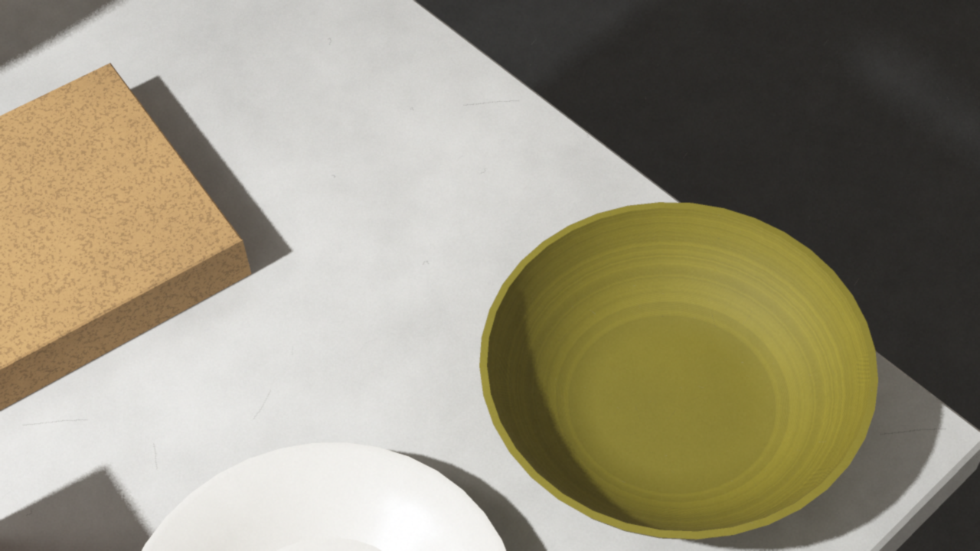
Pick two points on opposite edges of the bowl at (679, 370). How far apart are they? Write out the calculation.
Real size ≈ 15.3 cm
Edges: (479, 362), (878, 379)
Size in pixels = √((878 - 479)² + (379 - 362)²) = 399 px
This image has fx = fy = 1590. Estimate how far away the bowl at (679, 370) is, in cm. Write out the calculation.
Depth = focal length × real size / size in pixels = 1590 × 15.3 / 399 = 61.0 cm
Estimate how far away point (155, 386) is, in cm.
66.2
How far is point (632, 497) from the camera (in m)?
0.62
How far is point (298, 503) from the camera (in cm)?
61.7
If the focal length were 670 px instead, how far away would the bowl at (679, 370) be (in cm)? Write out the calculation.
Depth = focal length × real size / size in pixels = 670 × 15.3 / 399 = 25.7 cm
